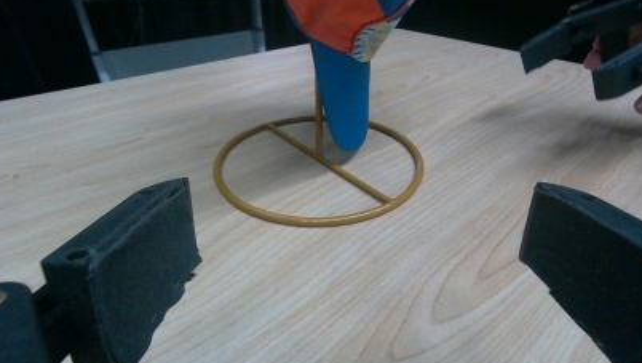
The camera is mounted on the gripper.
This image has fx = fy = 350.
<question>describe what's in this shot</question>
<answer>A pale wood-grain table with a gold wire stand holding a blue and orange fabric item, dark gripper jaws at the lower left and right, and another dark gripper-like device at the upper right.</answer>
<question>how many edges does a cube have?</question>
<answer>12 edges</answer>
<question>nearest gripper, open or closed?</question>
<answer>It's open.</answer>
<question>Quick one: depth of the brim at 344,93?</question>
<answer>23.7 cm</answer>
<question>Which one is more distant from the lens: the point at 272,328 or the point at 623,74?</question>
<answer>the point at 623,74</answer>
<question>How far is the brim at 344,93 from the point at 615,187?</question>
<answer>20.4 cm</answer>
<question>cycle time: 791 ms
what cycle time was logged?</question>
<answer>The cycle time was 791 ms.</answer>
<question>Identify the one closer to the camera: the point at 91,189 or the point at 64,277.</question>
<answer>the point at 64,277</answer>
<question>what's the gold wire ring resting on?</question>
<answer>the wood-grain table</answer>
